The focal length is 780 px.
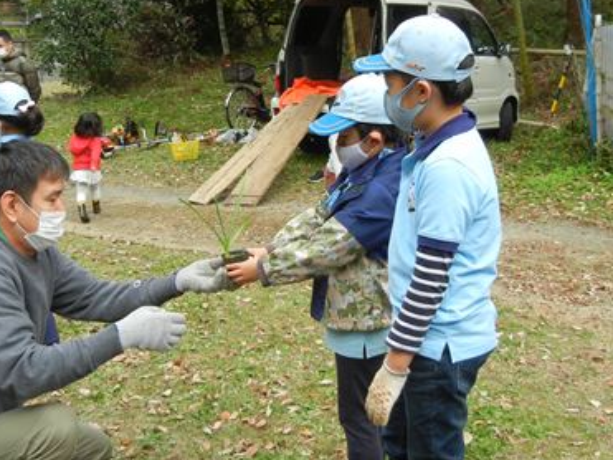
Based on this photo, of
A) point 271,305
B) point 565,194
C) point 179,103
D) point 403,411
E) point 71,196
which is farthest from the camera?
point 179,103

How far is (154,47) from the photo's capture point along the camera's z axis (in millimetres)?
17730

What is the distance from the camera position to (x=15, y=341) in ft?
8.21

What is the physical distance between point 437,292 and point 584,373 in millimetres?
2644

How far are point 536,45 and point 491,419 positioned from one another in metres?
12.7

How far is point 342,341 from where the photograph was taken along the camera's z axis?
2783 mm

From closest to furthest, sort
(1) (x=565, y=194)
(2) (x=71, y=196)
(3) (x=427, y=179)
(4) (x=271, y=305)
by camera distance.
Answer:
(3) (x=427, y=179) → (4) (x=271, y=305) → (1) (x=565, y=194) → (2) (x=71, y=196)

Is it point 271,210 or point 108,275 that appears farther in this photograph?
point 271,210

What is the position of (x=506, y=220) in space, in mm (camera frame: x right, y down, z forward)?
(1924, -93, 7557)

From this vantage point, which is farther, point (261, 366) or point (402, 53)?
point (261, 366)

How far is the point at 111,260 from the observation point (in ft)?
21.9

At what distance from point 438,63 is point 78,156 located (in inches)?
252

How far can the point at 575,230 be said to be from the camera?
719 centimetres

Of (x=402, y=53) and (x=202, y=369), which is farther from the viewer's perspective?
(x=202, y=369)

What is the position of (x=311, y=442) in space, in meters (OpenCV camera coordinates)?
(0.02, 0.98, 3.70)

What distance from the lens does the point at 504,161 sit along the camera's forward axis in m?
9.47

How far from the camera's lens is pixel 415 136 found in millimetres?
2450

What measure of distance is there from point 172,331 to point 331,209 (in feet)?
2.27

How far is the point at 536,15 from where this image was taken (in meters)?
16.5

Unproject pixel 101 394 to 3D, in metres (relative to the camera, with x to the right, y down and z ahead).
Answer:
(-1.11, 0.89, 4.26)

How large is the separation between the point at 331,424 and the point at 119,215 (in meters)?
5.25

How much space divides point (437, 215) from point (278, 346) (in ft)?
9.15

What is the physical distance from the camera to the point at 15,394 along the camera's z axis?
2617 mm
